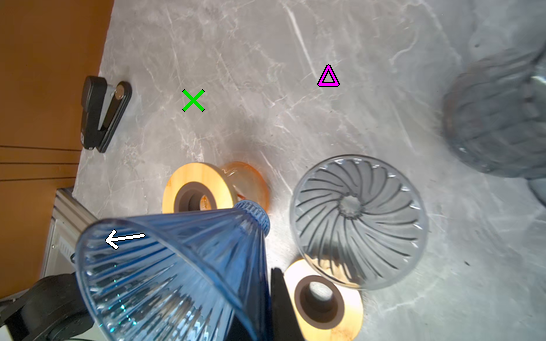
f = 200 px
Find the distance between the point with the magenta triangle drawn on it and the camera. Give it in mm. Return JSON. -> {"result_mm": 258}
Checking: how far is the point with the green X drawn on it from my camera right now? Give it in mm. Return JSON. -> {"result_mm": 337}
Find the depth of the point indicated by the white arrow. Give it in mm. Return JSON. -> {"result_mm": 85}
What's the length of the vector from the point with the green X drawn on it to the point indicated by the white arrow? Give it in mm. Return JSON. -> {"result_mm": 298}
